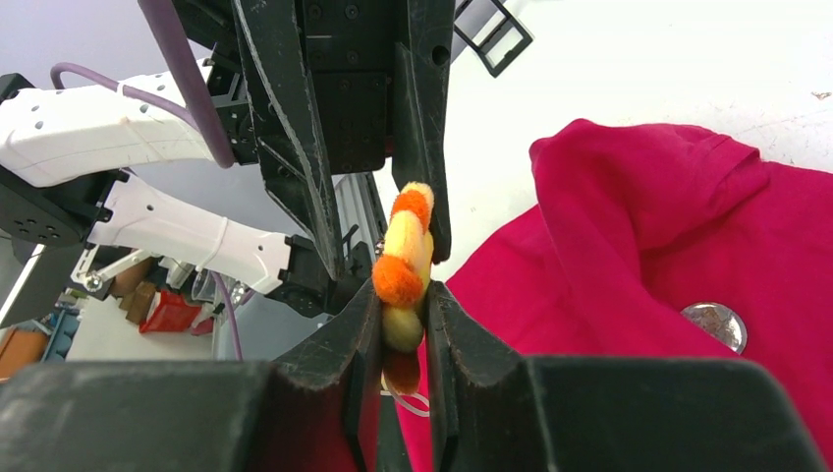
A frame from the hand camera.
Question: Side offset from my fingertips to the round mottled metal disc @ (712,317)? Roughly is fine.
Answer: 21 cm to the right

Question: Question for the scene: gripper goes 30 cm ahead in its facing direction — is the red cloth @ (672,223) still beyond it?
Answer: no

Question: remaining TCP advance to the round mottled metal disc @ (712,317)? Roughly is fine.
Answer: 6 cm

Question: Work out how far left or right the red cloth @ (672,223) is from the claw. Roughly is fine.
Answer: 19 cm to the right

